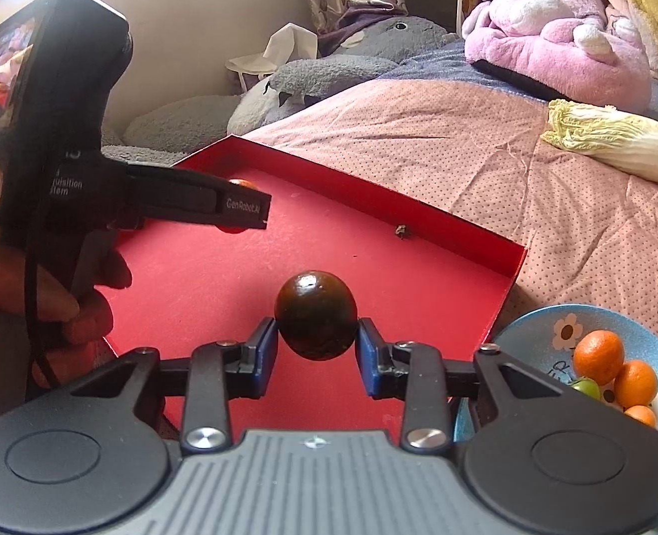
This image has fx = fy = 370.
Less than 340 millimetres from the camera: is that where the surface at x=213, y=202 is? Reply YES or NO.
YES

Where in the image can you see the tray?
x=198, y=276

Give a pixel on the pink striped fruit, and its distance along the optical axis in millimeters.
not found

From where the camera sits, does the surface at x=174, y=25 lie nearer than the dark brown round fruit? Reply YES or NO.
NO

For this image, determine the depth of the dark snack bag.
no dark snack bag in view

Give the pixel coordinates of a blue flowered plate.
x=553, y=321

